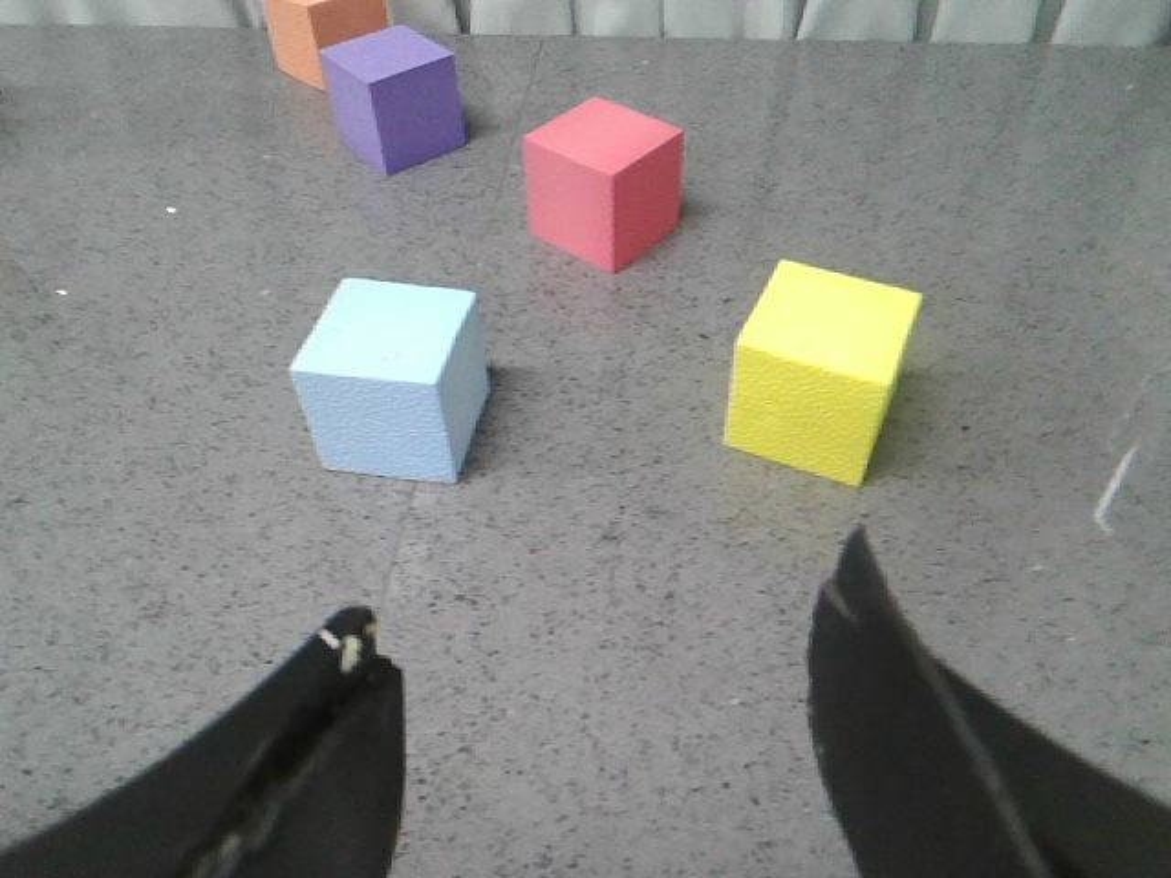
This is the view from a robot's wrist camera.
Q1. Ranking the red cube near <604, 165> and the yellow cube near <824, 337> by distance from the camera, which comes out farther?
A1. The red cube.

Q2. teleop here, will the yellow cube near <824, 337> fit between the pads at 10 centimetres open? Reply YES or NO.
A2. YES.

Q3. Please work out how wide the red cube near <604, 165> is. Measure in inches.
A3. 3.3 inches.

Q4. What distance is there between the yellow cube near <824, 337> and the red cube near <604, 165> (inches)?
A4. 6.3 inches.

